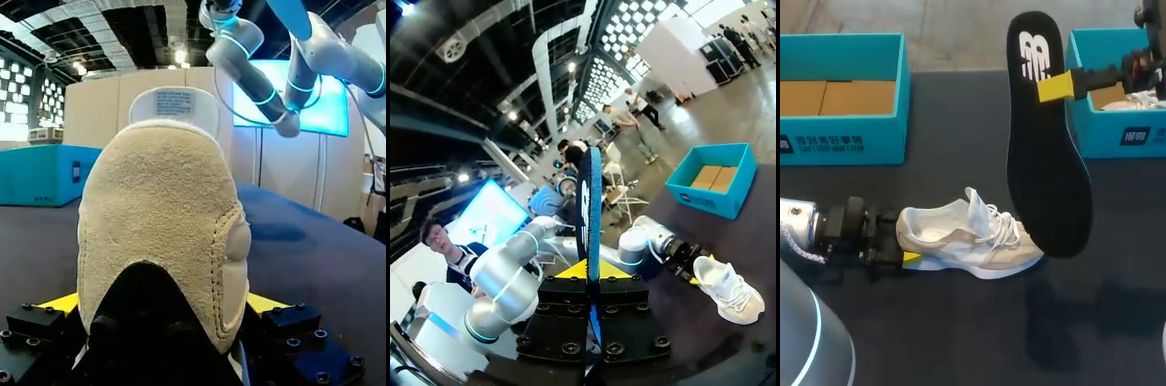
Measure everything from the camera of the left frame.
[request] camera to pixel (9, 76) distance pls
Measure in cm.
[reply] 431.3 centimeters.
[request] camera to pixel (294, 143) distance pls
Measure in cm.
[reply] 226.3 centimeters.
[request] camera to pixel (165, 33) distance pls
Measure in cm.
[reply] 480.0 centimeters.
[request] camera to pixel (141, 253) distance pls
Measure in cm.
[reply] 5.7 centimeters.
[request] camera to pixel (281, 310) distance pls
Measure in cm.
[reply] 7.5 centimeters.
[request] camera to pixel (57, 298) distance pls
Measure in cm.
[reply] 13.8 centimeters.
